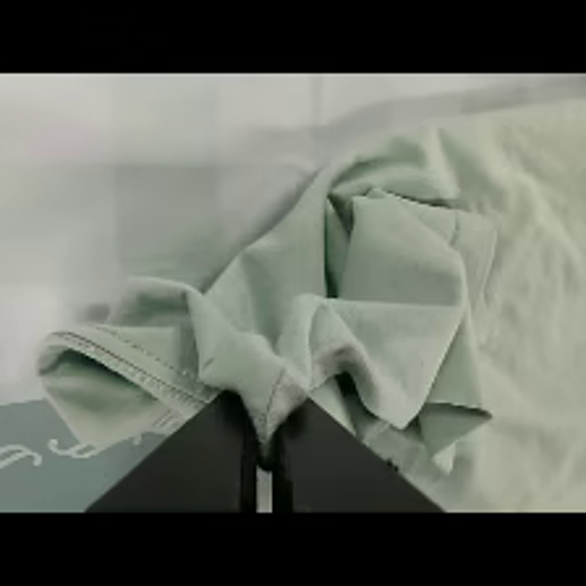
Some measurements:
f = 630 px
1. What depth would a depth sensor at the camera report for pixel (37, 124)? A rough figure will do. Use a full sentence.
The z-distance from the camera to pixel (37, 124) is 20 centimeters.
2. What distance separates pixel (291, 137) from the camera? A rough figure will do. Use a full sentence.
The camera is separated from pixel (291, 137) by 24 centimeters.
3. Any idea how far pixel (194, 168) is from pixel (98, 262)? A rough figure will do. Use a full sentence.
The straight-line distance between pixel (194, 168) and pixel (98, 262) is 5 centimeters.
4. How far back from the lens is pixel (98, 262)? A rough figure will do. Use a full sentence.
Pixel (98, 262) appears at a camera distance of 21 centimeters.
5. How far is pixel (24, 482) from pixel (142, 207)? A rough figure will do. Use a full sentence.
In the real scene, pixel (24, 482) and pixel (142, 207) are separated by 10 centimeters, point to point.
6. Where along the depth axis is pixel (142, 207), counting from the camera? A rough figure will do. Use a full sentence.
The camera sees pixel (142, 207) at a depth of 22 centimeters.
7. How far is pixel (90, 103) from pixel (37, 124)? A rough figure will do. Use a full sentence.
Taking depth into account, pixel (90, 103) and pixel (37, 124) are 2 centimeters apart.
